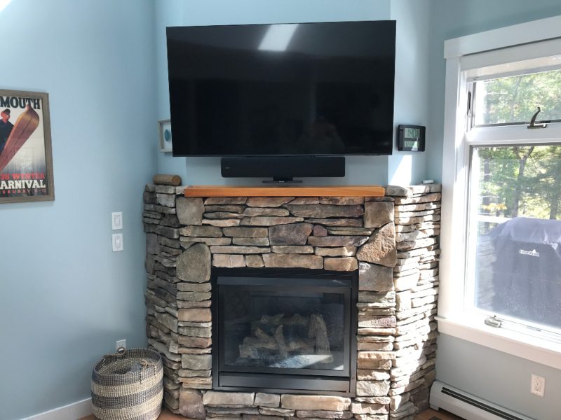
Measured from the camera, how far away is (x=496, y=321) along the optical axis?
7.34ft

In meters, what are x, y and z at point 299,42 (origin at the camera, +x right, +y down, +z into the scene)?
(0.09, -0.81, 2.09)

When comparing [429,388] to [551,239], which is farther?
[429,388]

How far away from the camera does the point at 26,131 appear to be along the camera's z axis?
6.95 ft

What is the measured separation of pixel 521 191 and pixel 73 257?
2350 mm

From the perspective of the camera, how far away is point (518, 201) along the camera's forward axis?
7.17ft

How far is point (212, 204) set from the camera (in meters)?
2.20

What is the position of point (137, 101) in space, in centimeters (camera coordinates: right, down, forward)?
(-82, -62, 246)

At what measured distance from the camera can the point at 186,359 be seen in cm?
230

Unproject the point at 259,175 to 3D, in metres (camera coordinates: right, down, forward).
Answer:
(-0.11, -0.18, 2.18)

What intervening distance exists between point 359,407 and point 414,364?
38 centimetres

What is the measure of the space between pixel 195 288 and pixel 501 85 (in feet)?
6.20

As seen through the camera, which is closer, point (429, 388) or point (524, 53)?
point (524, 53)

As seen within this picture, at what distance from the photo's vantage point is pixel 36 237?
85.8 inches

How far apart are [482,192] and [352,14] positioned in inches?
45.7

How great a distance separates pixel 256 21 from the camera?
222cm

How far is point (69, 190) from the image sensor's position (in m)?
2.26

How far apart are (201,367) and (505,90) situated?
2127mm

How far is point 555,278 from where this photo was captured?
207cm

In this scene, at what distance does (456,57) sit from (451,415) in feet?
6.36
